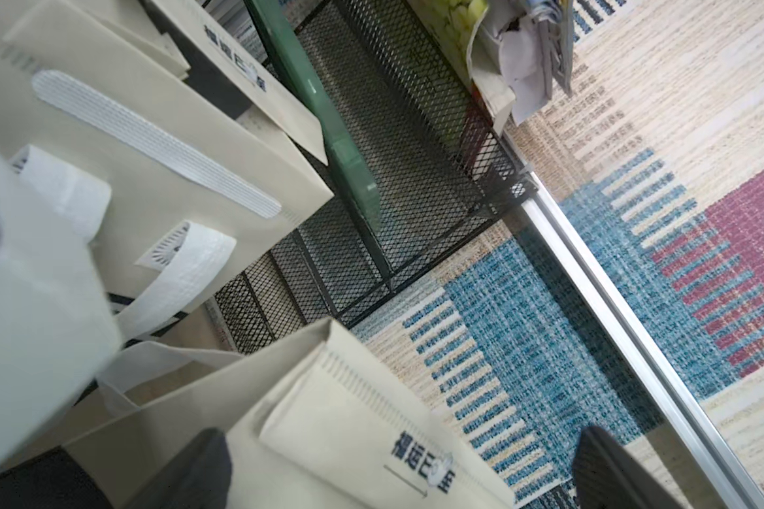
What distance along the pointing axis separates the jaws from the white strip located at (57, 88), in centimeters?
roughly 5.5 centimeters
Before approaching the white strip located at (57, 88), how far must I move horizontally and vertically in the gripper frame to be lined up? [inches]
left 3.7 inches / up 2.4 inches
